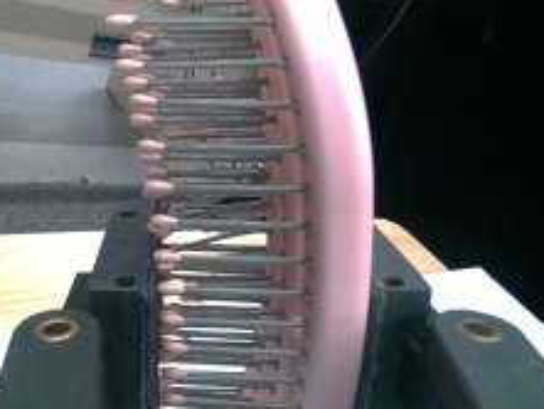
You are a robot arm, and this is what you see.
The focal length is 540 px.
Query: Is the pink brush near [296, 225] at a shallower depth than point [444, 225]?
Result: yes
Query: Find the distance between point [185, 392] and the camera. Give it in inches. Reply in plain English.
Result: Relative to the camera, point [185, 392] sits at a depth of 3.5 inches.
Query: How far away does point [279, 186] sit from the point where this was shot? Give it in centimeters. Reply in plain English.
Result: Measured from the camera, point [279, 186] is 8.1 centimeters away.
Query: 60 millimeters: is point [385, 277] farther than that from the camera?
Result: yes
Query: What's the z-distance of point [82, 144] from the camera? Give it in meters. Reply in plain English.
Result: Measured from the camera, point [82, 144] is 1.608 meters away.
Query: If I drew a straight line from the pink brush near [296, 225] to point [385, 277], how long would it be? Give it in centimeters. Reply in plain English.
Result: Point [385, 277] lies at a distance from the pink brush near [296, 225] of about 1.7 centimeters.
